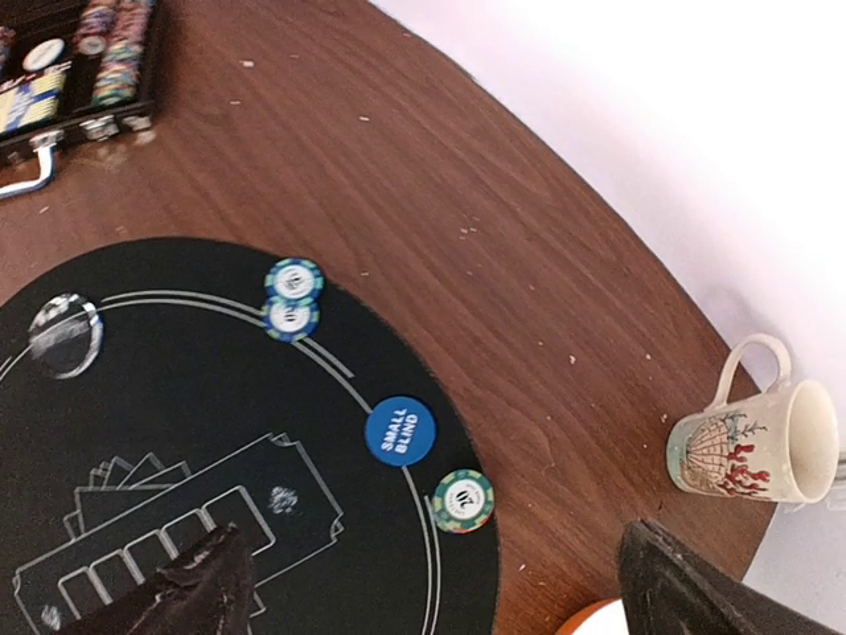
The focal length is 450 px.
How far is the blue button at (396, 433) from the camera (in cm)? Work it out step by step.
Actual size ≈ 4.9 cm
Edge pixels: (375, 456), (424, 406)
Apparent size = √((424 - 375)² + (456 - 406)²) = 70 px
Depth = focal length × actual size / apparent size = 450 × 4.9 / 70 = 31.5 cm
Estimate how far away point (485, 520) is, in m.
0.301
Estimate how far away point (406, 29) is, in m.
0.437
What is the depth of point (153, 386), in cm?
27.1
